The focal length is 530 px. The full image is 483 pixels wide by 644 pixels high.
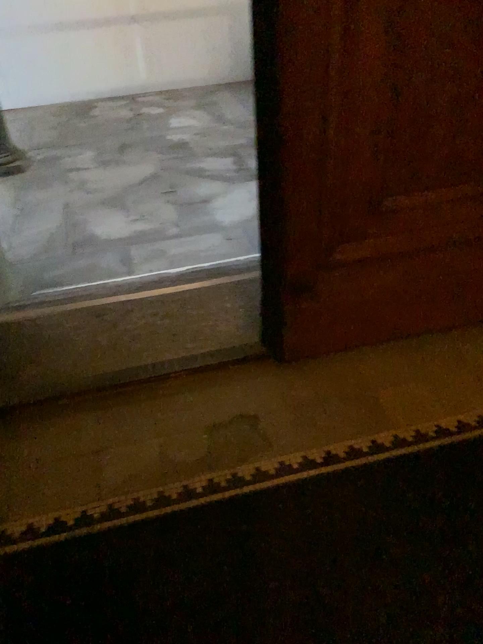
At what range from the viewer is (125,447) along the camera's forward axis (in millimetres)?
1827

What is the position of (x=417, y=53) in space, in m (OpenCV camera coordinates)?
(0.52, -0.77, 1.56)

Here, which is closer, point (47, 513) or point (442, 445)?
point (47, 513)

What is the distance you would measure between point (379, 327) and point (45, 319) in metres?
1.49

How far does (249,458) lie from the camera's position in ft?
5.81

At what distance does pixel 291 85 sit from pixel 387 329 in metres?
1.04

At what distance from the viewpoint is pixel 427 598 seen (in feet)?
4.47

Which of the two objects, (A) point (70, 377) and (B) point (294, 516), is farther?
(A) point (70, 377)

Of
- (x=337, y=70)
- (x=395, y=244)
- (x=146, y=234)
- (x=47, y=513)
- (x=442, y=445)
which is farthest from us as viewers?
(x=146, y=234)

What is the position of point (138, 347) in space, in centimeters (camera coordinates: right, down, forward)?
(-42, 13, 222)

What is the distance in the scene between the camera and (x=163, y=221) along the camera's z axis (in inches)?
197

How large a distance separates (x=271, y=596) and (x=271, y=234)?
3.65 ft

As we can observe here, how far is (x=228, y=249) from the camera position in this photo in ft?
14.4

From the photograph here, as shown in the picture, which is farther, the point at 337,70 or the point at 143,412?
the point at 143,412

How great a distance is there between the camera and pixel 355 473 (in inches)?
67.0

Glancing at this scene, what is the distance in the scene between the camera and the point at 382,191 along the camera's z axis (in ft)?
5.90

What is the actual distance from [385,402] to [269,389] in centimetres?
43

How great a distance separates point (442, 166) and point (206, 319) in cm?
113

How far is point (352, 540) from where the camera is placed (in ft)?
4.96

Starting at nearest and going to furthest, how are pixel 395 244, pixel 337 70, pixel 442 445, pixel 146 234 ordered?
1. pixel 337 70
2. pixel 442 445
3. pixel 395 244
4. pixel 146 234

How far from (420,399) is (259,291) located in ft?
2.52

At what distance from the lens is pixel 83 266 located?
14.1 feet

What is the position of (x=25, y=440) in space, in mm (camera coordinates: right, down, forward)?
(-759, 442, 1880)
